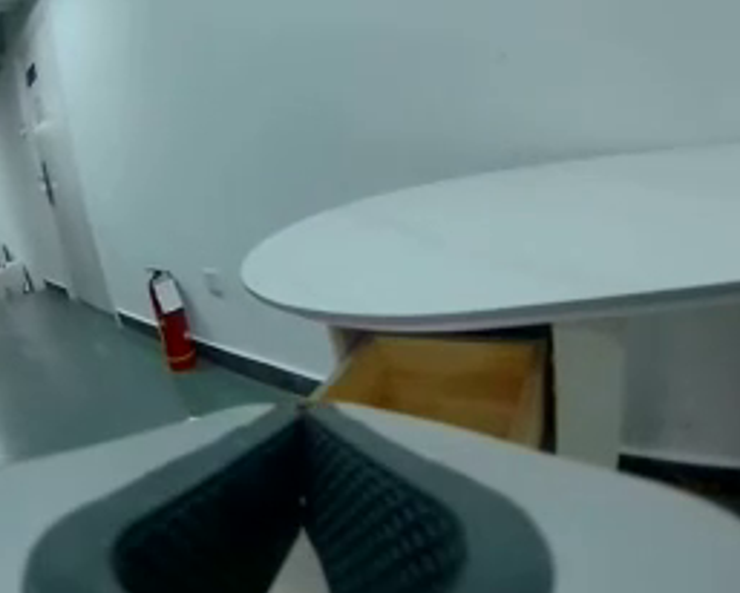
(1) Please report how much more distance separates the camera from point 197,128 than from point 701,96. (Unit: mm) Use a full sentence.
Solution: Point 197,128 is farther from the camera than point 701,96 by 745 millimeters.
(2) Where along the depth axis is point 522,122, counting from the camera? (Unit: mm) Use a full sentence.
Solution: The distance between the lens and point 522,122 is 781 millimeters.
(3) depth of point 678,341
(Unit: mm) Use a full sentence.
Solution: The depth of point 678,341 is 797 millimeters.
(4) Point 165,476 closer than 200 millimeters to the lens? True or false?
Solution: True.
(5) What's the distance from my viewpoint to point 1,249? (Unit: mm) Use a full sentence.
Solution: The z-distance from the camera to point 1,249 is 4441 millimeters.
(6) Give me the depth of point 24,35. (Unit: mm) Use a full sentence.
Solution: Point 24,35 sits 2080 millimeters from the camera.
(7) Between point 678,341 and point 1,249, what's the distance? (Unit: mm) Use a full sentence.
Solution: The segment joining point 678,341 and point 1,249 has a length of 6467 millimeters.
